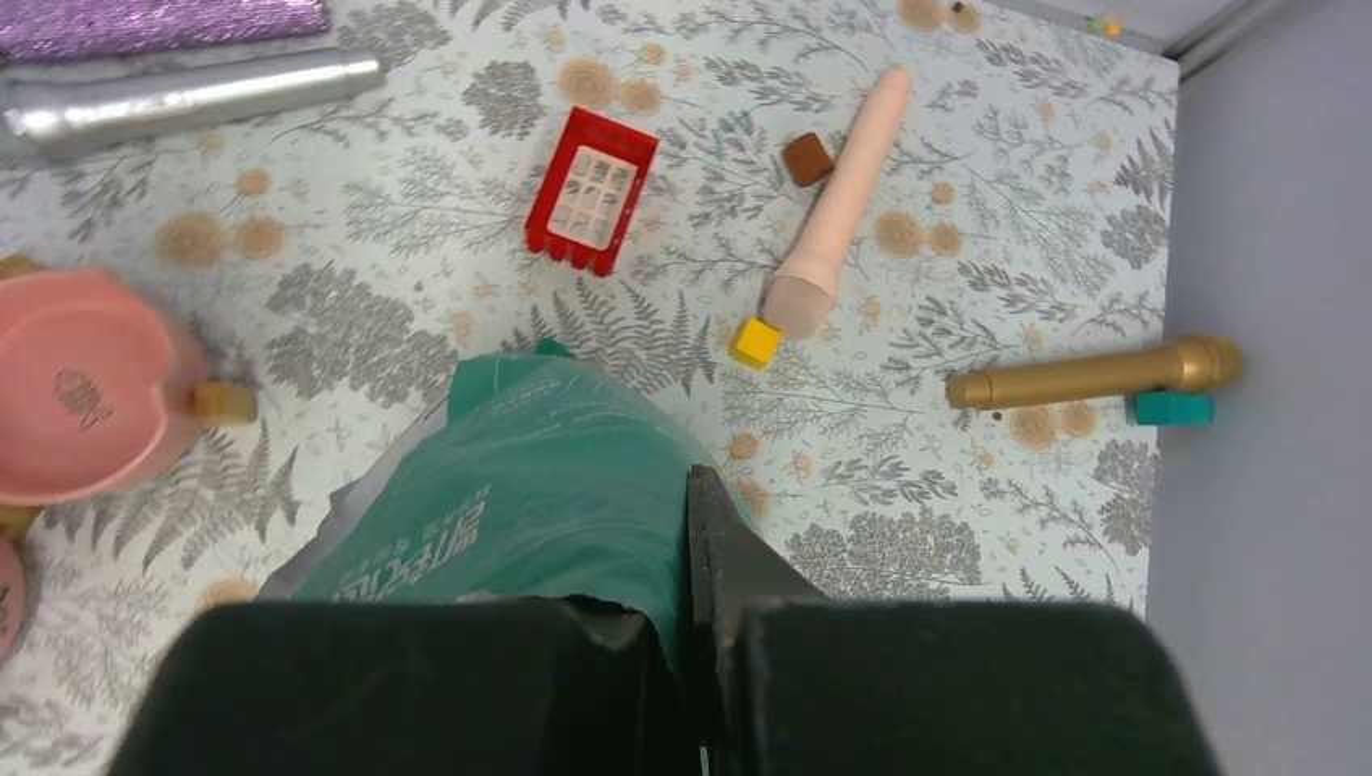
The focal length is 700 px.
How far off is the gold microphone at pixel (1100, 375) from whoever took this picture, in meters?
0.527 meters

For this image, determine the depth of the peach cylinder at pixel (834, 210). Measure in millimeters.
502 millimeters

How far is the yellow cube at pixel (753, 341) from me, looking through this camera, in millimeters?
484 millimeters

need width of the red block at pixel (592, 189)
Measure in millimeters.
64 millimeters

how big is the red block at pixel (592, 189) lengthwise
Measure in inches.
4.1 inches

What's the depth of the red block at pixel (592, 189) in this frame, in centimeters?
50.3 centimeters

